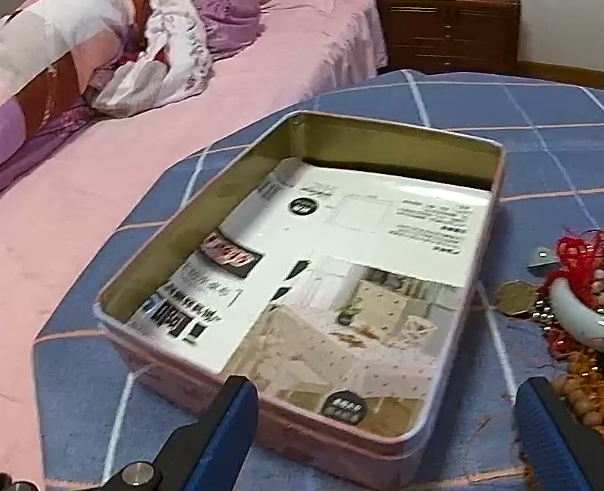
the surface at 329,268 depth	248mm
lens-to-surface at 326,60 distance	1017mm
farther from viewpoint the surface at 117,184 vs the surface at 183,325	the surface at 117,184
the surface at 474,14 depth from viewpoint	1396mm
